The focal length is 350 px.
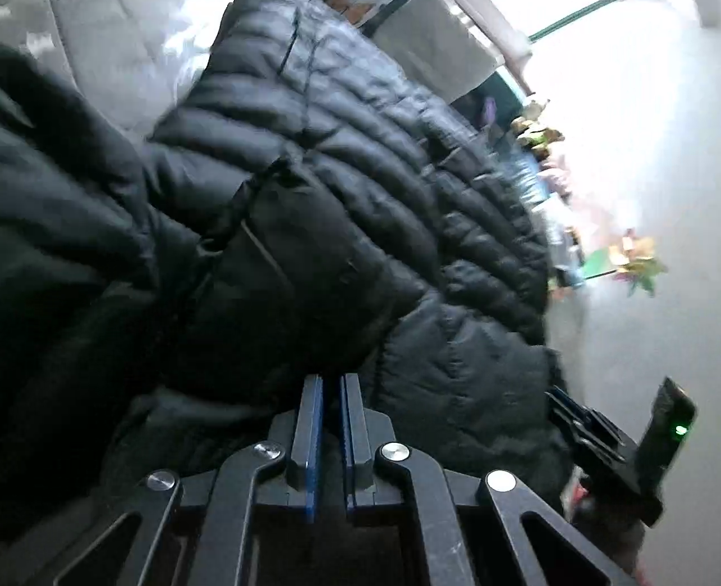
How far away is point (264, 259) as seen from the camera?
118 mm

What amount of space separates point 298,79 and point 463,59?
1805mm

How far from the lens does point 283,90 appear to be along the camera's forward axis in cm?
18.7

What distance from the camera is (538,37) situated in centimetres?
186.0

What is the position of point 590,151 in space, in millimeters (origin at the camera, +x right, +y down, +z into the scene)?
(1350, -789, 1509)

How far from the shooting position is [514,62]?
1988 millimetres

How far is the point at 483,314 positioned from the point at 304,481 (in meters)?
0.247

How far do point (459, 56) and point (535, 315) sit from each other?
174.0cm

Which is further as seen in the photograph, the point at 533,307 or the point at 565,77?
the point at 565,77

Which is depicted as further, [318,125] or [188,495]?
[318,125]

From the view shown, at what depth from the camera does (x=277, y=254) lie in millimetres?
120

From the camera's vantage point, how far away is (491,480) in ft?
0.219

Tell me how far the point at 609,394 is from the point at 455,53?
184.5 centimetres

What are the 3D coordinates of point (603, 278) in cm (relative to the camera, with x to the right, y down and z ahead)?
(118.0, -5.9, 133.8)

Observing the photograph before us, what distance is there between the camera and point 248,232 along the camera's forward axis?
11.7 centimetres

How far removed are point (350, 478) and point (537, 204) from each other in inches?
73.93

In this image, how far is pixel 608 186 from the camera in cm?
139.8

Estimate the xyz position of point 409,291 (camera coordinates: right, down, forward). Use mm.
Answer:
(28, -1, 195)

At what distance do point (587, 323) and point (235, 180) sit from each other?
66.21 inches

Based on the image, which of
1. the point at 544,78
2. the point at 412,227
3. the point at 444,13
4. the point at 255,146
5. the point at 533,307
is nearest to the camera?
the point at 255,146

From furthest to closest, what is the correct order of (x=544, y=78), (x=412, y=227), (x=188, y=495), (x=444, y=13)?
(x=544, y=78), (x=444, y=13), (x=412, y=227), (x=188, y=495)

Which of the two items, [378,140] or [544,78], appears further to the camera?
[544,78]

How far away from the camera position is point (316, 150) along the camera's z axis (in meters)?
0.187
